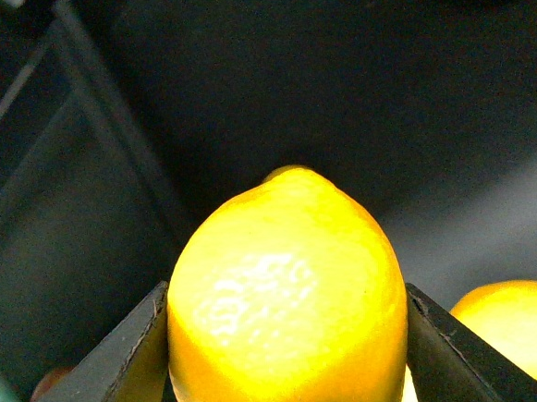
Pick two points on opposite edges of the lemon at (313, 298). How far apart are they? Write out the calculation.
Actual span ≈ 5.6 cm
Opposite edges: (167, 298), (406, 298)
Span in the image = 406 - 167 = 239 px
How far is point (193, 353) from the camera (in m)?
0.080
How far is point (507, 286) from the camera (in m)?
0.238
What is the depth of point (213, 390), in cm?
7.8
